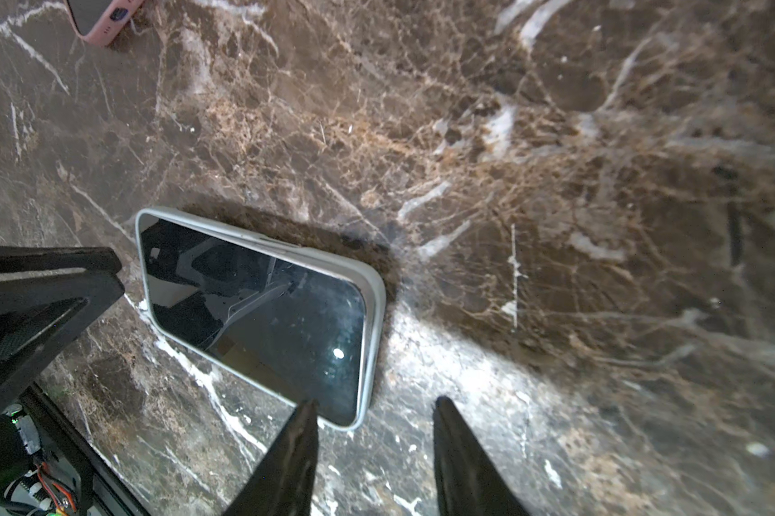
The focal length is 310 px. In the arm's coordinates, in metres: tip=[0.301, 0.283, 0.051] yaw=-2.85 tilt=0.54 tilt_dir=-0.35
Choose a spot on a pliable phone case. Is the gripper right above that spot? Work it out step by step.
Pliable phone case: at (101, 31)
Going straight down, the gripper lands at: (411, 355)
Gap right in the picture ≈ -0.181 m
Gap up in the picture ≈ 0.148 m
Picture right, in the arm's axes = (cos(yaw), sin(yaw)) = (cos(-2.85), sin(-2.85)) = (-0.958, -0.287)
Picture up, in the arm's axes = (-sin(yaw), cos(yaw)) = (0.287, -0.958)
Move = gap right × picture right + gap up × picture up = -0.181 × (-0.958, -0.287) + 0.148 × (0.287, -0.958) = (0.216, -0.090) m
Target = tip + move = (0.301, 0.283) + (0.216, -0.090) = (0.517, 0.193) m
Length of the move = √(0.216² + (-0.090)²) = 0.234 m
Lined up (within 0.02 m)? 0.234 ≥ 0.02, so no
